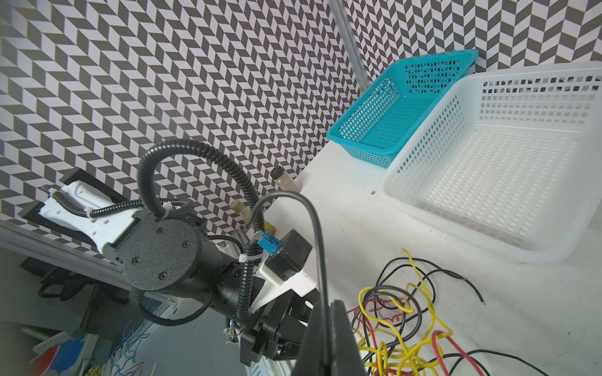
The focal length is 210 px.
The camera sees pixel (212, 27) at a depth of 55.3 centimeters.
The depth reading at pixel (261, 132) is 71.4 centimeters.
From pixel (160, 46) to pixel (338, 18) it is 55.0 centimeters.
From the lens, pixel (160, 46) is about 50.9 centimeters away.
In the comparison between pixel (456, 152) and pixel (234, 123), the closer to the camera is pixel (456, 152).
